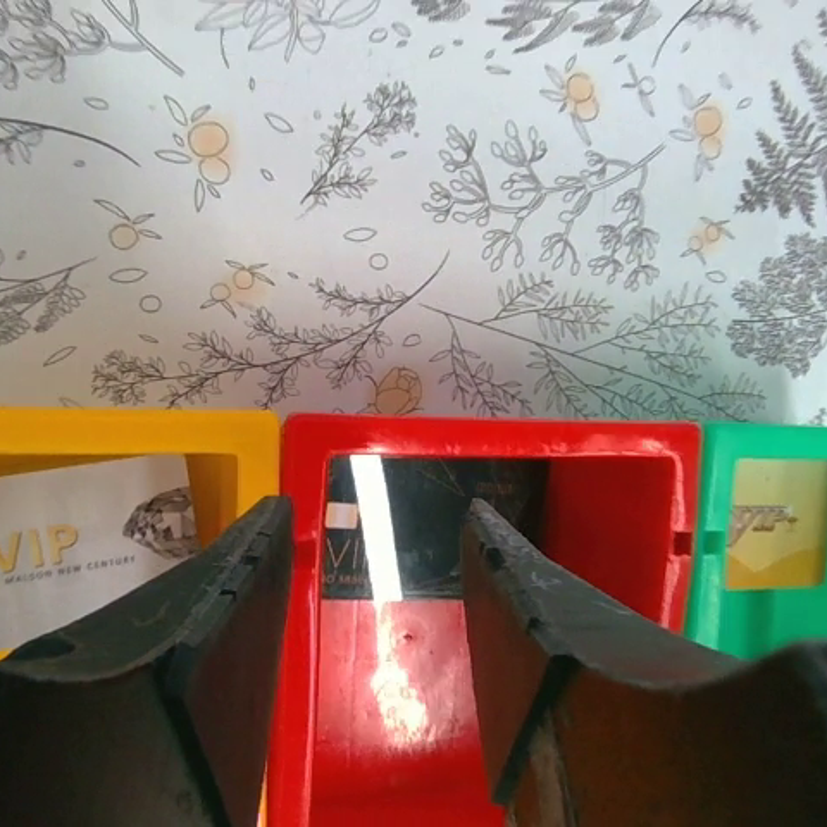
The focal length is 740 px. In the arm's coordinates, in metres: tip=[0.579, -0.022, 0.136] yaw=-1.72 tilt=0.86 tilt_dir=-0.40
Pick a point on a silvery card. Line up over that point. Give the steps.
Silvery card: at (18, 550)
Where the gripper would land: (335, 489)
Gap right in the picture ~ -0.084 m
Gap up in the picture ~ -0.025 m
Picture right, in the arm's axes = (cos(yaw), sin(yaw)) = (cos(-1.72), sin(-1.72)) = (-0.149, -0.989)
Picture up, in the arm's axes = (-sin(yaw), cos(yaw)) = (0.989, -0.149)
Move = gap right * picture right + gap up * picture up = -0.084 * (-0.149, -0.989) + (-0.025) * (0.989, -0.149) = (-0.012, 0.087) m
Target = tip + move = (0.579, -0.022) + (-0.012, 0.087) = (0.567, 0.065) m
Distance to move = sqrt((-0.012)**2 + 0.087**2) = 0.088 m
Already lined up (within 0.02 m)? 0.088 >= 0.02, so no
